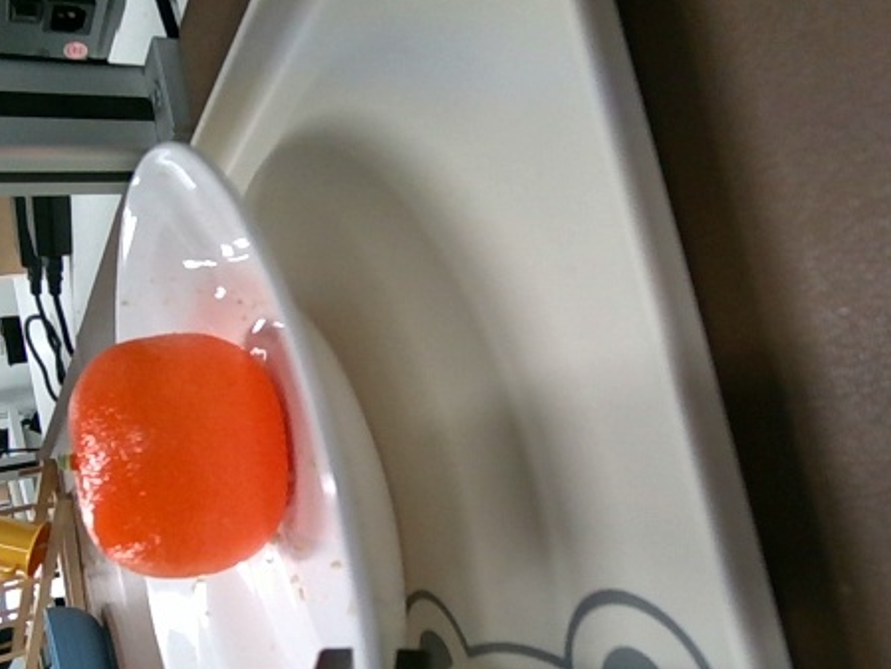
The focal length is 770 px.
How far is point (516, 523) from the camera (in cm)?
14.5
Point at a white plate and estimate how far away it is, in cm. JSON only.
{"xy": [243, 634], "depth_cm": 26.8}
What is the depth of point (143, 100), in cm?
30.6
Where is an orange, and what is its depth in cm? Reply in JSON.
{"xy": [175, 415], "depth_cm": 18.9}
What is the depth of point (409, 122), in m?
0.16
